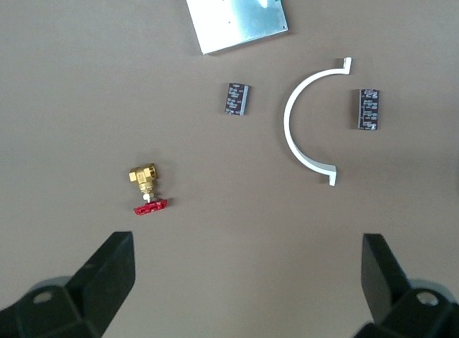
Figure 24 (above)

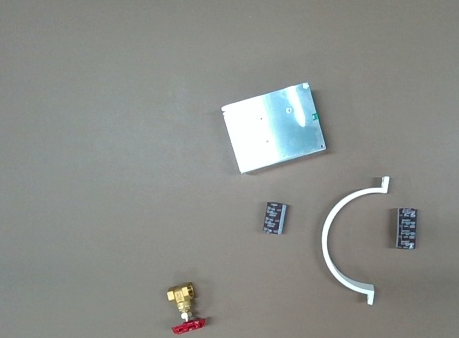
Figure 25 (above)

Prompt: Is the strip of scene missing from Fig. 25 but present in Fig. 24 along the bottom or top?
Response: Bottom.

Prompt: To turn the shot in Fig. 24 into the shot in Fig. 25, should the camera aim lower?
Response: No.

